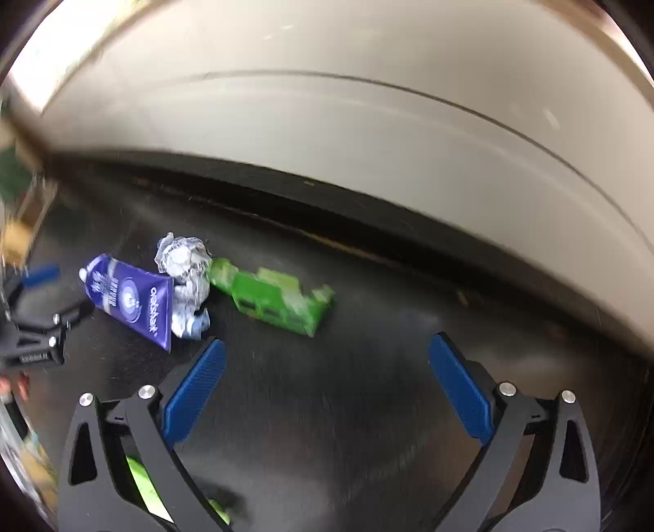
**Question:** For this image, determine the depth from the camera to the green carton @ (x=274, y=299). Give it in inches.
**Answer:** 5.4 inches

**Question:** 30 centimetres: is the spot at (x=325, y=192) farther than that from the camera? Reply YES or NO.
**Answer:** NO

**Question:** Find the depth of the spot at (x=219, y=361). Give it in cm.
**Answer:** 10.5 centimetres

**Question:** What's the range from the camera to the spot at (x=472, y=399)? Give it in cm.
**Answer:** 6.9 centimetres

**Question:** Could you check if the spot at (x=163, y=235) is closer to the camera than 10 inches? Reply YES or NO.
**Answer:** YES

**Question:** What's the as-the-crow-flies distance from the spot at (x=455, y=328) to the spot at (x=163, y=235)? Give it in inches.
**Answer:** 9.7 inches

